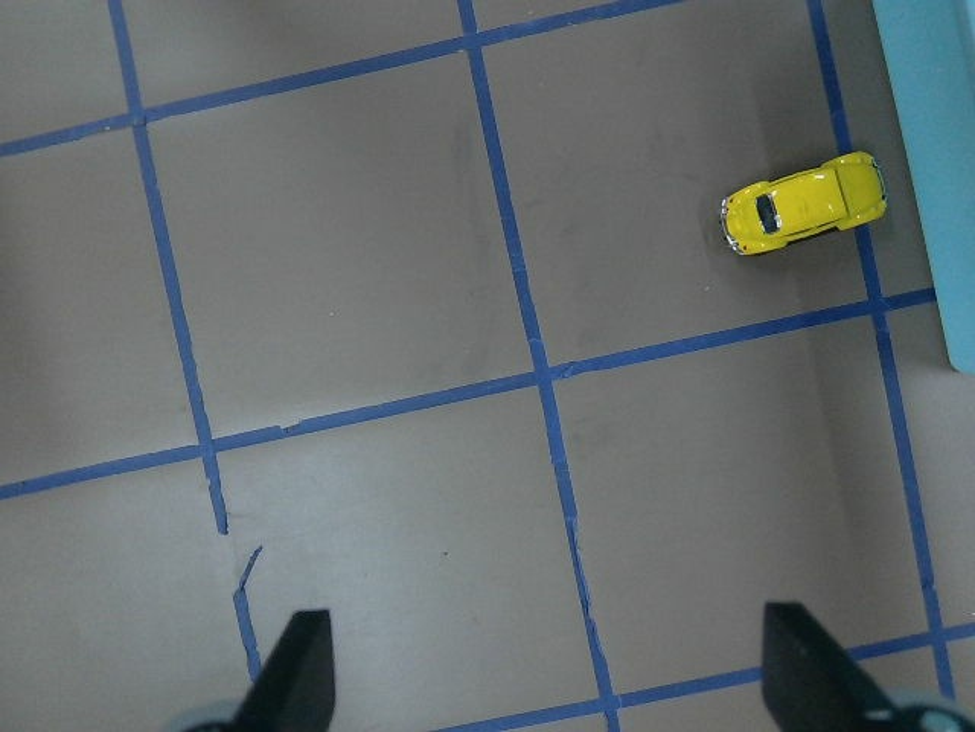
Q: Give the distance from the end effector fingertips to the yellow beetle car. Give it in metres.
A: about 0.402 m
